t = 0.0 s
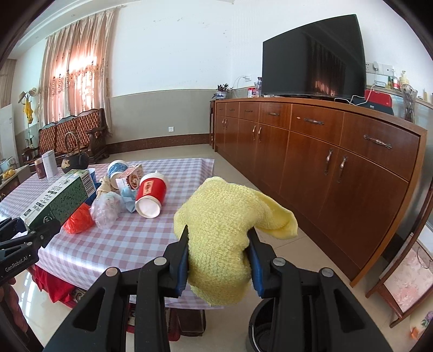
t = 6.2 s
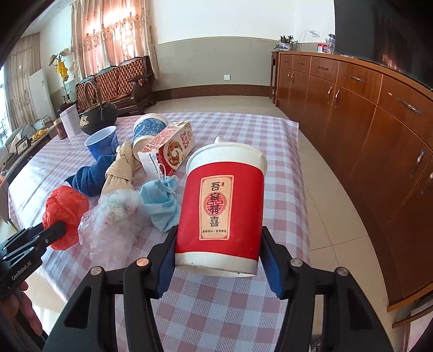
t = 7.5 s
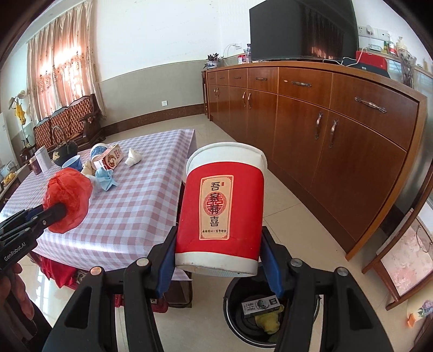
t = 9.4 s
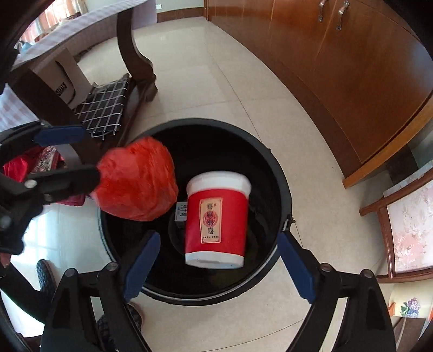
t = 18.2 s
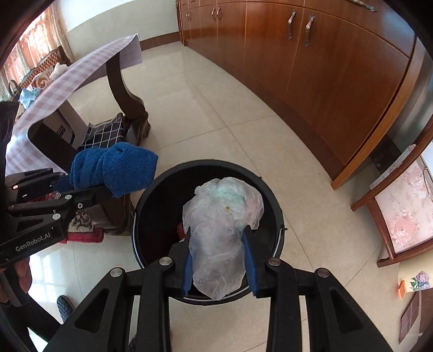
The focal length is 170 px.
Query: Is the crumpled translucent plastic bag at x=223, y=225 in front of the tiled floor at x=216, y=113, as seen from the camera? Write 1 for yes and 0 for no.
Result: 1
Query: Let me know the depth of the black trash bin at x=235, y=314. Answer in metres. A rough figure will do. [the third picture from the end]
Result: 0.5
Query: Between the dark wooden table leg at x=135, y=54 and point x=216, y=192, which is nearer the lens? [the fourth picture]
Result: point x=216, y=192
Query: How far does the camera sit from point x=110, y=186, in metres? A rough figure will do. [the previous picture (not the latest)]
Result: 0.1
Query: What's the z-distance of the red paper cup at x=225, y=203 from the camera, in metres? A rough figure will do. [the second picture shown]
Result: 0.1
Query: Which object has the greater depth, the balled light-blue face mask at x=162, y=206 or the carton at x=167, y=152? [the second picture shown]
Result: carton
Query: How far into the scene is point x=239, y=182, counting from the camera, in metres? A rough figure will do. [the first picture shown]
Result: 1.5
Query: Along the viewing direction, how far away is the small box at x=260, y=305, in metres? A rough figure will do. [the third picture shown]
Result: 0.5
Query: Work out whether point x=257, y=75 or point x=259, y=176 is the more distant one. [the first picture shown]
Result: point x=257, y=75
